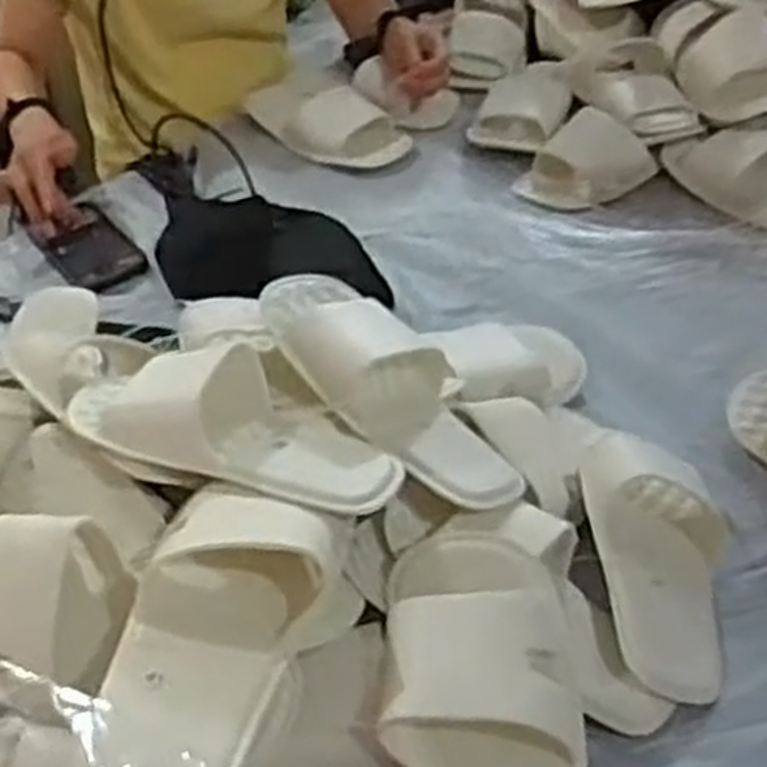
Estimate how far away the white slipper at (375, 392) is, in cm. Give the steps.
Edges: (264, 288), (525, 493)
Actual size across the line of sight ≈ 24.2 cm
Apparent size = √((525 - 264)² + (493 - 288)²) = 332 px
Focal length ≈ 1090 px
Depth = focal length × actual size / apparent size = 1090 × 24.2 / 332 = 79.5 cm
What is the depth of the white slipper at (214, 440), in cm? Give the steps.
Edges: (78, 389), (403, 479)
Actual size across the line of sight ≈ 22.4 cm
Apparent size = √((403 - 78)² + (479 - 389)²) = 337 px
Depth = focal length × actual size / apparent size = 1090 × 22.4 / 337 = 72.5 cm
